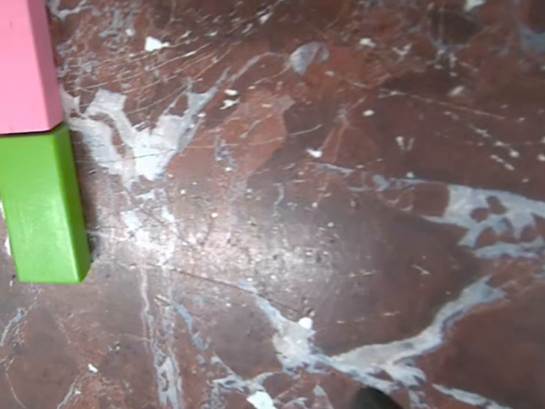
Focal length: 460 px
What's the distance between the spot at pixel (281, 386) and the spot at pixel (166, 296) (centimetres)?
5.9 centimetres

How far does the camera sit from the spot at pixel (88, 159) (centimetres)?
17.5 centimetres

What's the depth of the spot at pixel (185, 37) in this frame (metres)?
0.158 metres

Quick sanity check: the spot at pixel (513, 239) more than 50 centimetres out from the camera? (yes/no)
no

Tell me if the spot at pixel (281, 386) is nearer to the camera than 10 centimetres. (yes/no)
no

